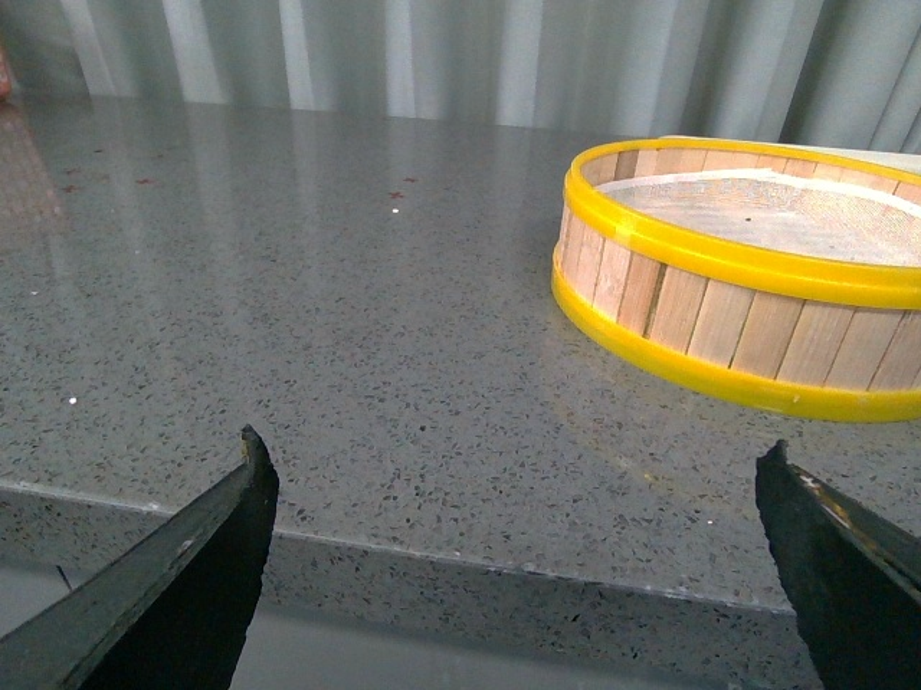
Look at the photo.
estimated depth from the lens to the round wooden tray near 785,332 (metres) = 0.22
